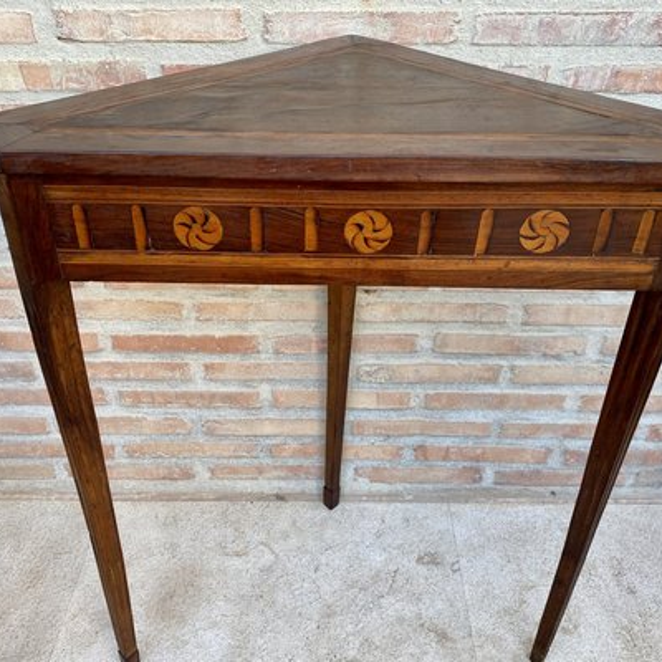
Give me the range from the camera to the wooden edge molding near column 356, row 199. Report lengths in metres.
0.86 meters
Give me the range from the camera to the red brick near column 361, row 25. Report lengths in metres.
1.20 meters
Give me the range from the camera to the light wood inlay near column 545, row 230. Report lengths in metres.
0.88 meters
